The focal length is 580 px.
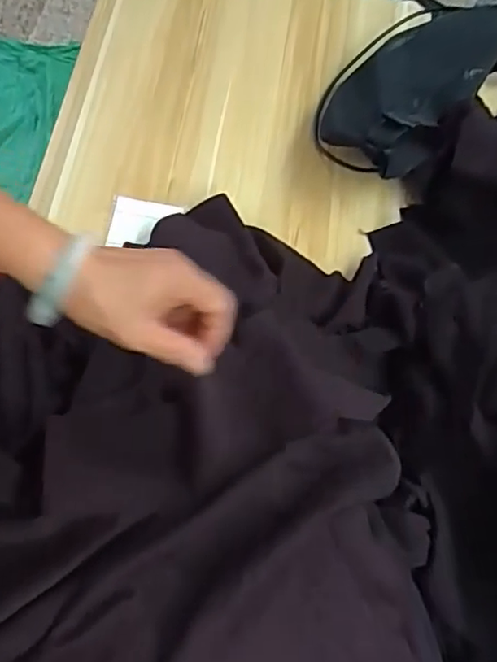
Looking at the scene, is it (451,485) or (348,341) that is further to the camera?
(348,341)

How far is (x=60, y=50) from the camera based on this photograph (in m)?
1.509

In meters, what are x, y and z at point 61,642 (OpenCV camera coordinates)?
(-0.114, 0.187, 0.350)

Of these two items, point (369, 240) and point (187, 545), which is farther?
point (369, 240)

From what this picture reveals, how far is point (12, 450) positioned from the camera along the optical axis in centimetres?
43.1

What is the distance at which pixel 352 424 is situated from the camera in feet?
1.369

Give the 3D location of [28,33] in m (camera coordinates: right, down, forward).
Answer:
(-0.646, -0.875, 1.608)

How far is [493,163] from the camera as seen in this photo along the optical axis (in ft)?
1.951

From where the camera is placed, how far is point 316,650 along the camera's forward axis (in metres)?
0.368

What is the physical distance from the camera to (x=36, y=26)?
5.219 ft

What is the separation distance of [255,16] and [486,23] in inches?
10.80

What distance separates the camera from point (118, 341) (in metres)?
0.368

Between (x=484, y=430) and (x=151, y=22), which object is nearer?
(x=484, y=430)

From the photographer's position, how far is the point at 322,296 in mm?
606

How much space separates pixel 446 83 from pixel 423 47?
6.7 centimetres

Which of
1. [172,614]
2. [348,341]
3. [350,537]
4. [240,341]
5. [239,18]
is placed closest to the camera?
[172,614]

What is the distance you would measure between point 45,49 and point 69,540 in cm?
152.1

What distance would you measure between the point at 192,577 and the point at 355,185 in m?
0.475

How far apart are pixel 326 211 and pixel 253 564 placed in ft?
1.347

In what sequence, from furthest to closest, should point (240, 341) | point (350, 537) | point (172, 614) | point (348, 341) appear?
point (348, 341) → point (240, 341) → point (350, 537) → point (172, 614)

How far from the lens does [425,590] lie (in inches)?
18.81

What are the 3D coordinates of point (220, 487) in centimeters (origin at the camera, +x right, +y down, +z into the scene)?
(-2.0, 10.3, 38.9)

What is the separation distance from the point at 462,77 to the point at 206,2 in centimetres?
34.2
